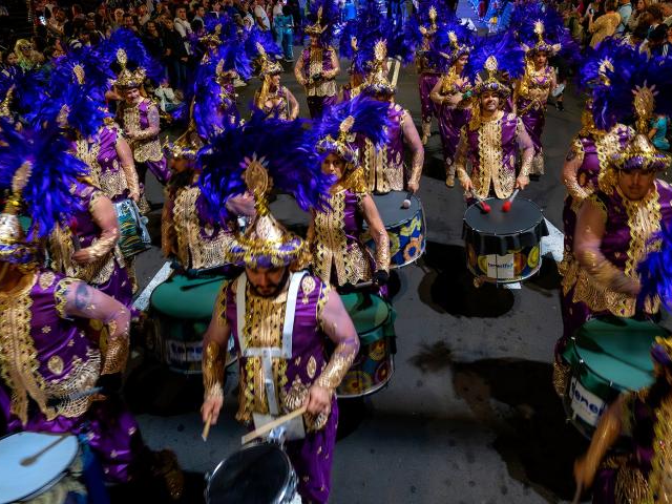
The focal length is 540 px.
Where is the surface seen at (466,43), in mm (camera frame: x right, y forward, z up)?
(2043, 8415, 3249)

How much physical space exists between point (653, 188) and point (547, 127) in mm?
8026

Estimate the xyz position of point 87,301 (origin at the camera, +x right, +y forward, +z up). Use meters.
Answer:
(-1.26, 2.82, -0.25)

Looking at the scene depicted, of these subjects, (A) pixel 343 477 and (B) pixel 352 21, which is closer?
(A) pixel 343 477

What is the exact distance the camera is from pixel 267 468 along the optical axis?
7.77 ft

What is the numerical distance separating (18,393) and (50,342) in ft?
1.10

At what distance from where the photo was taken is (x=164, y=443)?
4.14 m

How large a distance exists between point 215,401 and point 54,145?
1873 millimetres

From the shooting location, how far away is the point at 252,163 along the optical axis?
2644 millimetres

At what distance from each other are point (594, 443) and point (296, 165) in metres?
1.88

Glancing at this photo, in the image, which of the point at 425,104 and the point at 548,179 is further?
the point at 425,104

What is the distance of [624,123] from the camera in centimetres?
568

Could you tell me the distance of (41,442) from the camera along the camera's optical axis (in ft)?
8.49

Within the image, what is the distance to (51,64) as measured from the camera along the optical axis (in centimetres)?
766

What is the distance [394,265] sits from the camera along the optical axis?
14.8 feet

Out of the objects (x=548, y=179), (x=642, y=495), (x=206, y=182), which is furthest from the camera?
(x=548, y=179)

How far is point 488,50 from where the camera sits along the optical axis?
7.13 metres

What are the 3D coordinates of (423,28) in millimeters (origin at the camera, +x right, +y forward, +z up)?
(1542, 9484, 3907)

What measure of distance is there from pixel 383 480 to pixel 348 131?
8.89ft

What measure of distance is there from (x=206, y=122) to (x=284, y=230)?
97.7 inches

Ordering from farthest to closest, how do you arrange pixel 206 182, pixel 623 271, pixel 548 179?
pixel 548 179, pixel 623 271, pixel 206 182

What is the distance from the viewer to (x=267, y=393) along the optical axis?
263 centimetres

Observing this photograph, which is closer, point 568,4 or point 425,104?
point 425,104
